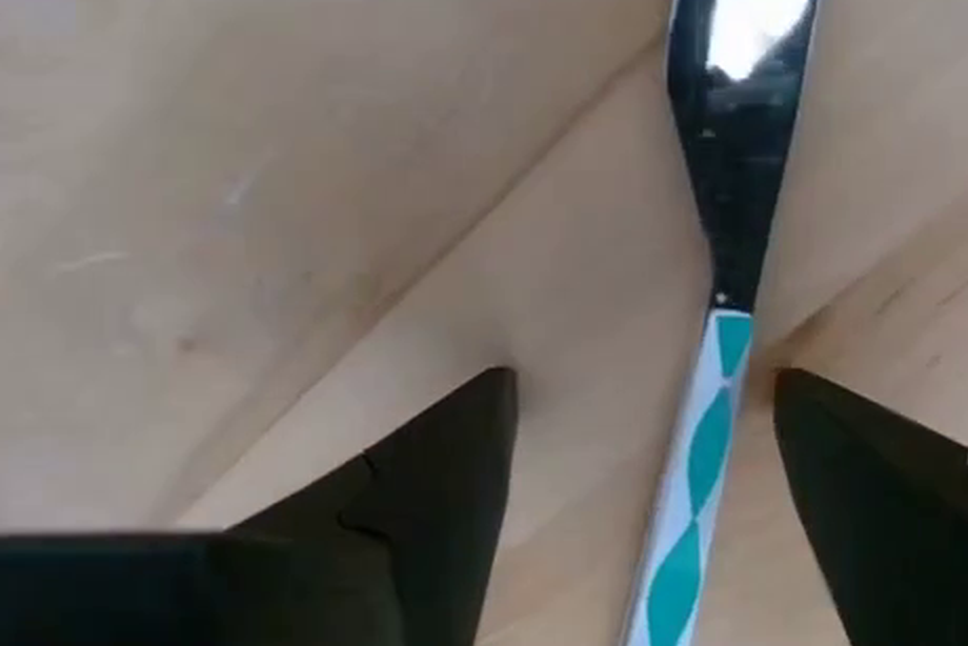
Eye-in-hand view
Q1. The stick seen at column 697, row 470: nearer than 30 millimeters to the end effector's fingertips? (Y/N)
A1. Y

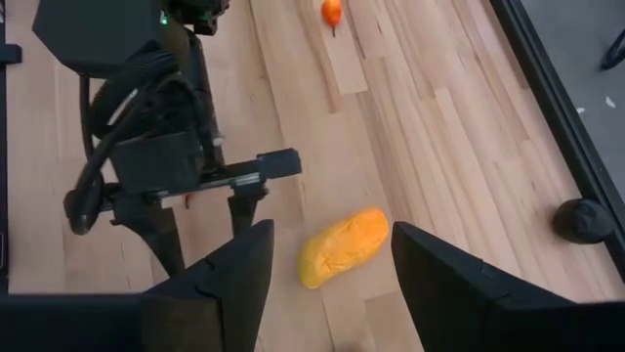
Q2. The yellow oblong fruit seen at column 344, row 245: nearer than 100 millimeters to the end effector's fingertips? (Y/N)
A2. N

